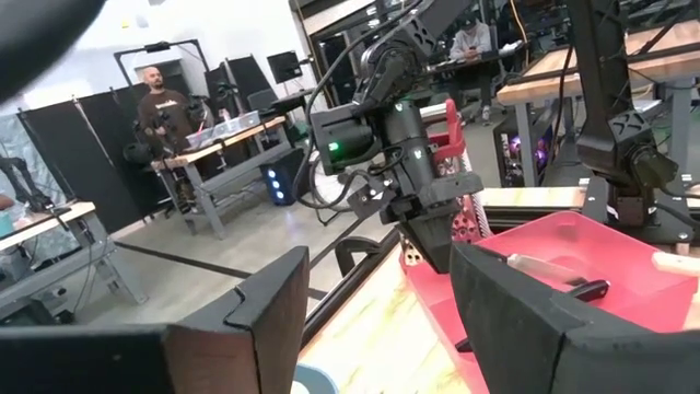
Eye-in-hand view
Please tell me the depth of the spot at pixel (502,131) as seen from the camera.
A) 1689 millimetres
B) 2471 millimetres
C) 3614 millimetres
B
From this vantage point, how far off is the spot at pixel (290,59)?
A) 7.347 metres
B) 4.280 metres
B
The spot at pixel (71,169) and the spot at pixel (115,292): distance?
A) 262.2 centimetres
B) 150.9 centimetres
B
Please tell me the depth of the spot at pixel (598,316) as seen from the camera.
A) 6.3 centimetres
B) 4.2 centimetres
A
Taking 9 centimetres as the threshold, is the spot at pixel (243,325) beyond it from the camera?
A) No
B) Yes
A
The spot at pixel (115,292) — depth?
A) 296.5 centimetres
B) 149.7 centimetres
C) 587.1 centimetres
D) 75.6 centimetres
A
